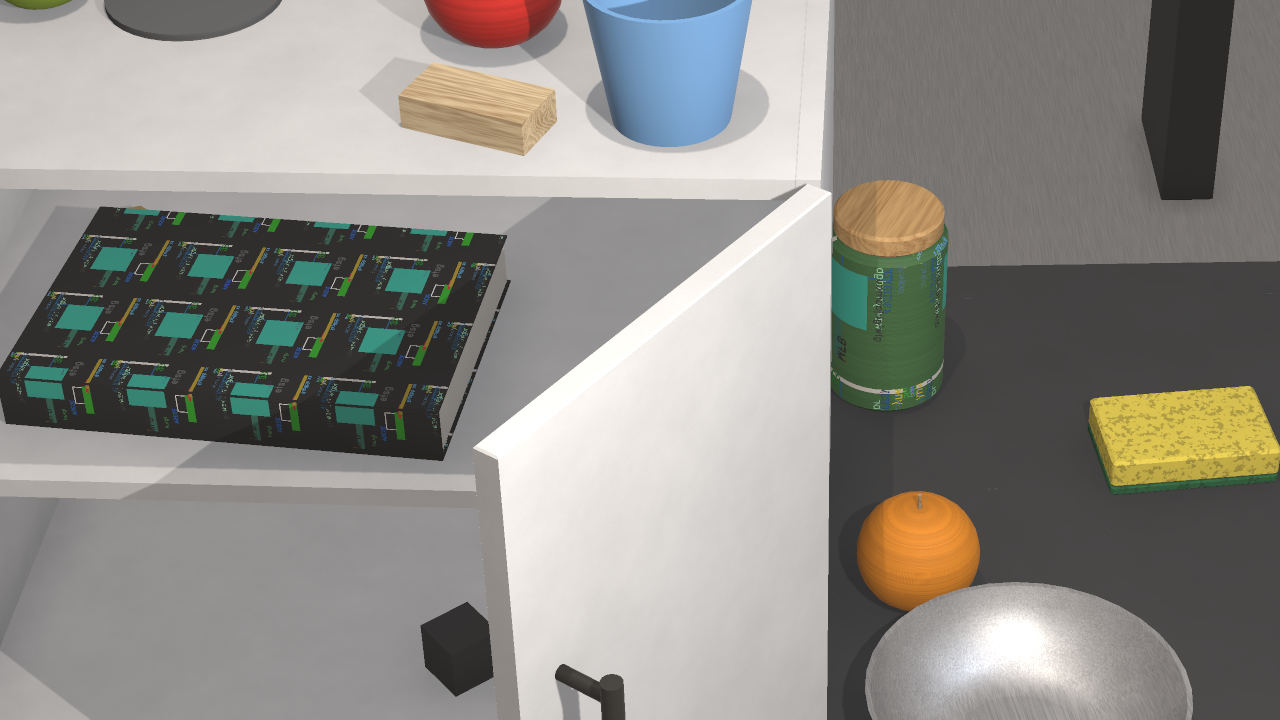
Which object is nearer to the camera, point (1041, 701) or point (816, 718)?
point (816, 718)

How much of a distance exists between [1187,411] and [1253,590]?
14.9 cm

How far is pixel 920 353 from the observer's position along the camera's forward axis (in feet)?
5.709

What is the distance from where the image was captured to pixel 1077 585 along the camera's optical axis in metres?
1.624

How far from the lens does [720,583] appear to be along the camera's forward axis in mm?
1295

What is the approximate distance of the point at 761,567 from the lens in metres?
1.325

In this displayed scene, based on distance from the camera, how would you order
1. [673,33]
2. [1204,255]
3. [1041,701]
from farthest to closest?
[1204,255] > [1041,701] > [673,33]

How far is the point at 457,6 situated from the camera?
1329 mm

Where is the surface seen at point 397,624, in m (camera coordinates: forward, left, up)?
(1.600, 0.147, -0.160)

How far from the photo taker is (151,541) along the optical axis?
1671 millimetres

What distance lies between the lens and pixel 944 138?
350.8 centimetres

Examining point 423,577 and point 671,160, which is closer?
point 671,160

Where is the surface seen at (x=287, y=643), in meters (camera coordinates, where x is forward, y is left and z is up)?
(1.590, 0.212, -0.170)

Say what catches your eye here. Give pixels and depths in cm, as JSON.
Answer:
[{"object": "book", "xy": [260, 333], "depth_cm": 145.4}]

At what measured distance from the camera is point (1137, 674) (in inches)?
60.02

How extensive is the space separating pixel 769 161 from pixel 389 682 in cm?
45.7

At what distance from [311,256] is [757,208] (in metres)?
0.273

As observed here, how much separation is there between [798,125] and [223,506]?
1.863 ft
